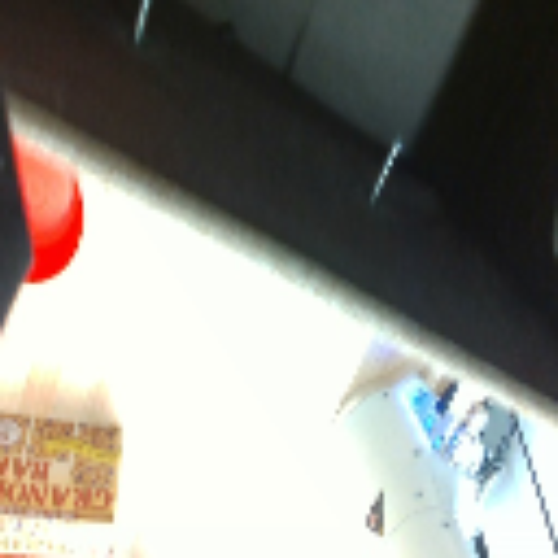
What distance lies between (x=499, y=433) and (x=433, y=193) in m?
0.455

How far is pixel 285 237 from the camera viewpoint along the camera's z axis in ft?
0.627

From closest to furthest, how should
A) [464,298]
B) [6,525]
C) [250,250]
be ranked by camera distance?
[250,250] < [464,298] < [6,525]

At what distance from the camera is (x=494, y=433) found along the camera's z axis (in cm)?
73.0

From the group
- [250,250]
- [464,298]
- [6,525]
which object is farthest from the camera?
[6,525]

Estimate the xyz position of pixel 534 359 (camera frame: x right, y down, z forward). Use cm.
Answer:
(12.2, 2.9, 26.0)

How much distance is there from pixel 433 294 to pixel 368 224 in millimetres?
38

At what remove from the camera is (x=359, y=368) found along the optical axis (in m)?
0.725

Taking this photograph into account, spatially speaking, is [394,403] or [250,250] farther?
[394,403]

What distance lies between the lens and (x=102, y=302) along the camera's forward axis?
63.5 cm

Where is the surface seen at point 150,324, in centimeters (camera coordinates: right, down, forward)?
(-15.7, 4.3, 65.5)

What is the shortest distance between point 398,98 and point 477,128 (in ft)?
0.194

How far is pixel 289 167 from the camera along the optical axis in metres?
0.240

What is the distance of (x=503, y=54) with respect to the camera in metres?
0.358

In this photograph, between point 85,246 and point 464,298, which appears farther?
point 85,246

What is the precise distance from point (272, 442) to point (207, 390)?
0.114m

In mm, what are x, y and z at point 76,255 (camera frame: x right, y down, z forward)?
(-214, -18, 571)

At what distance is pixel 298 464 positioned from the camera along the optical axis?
765 mm

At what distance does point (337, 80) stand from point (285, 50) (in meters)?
0.038

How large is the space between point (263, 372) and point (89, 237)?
250mm

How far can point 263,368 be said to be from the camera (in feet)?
2.305

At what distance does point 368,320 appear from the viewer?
192 mm

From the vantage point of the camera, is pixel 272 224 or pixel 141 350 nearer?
pixel 272 224
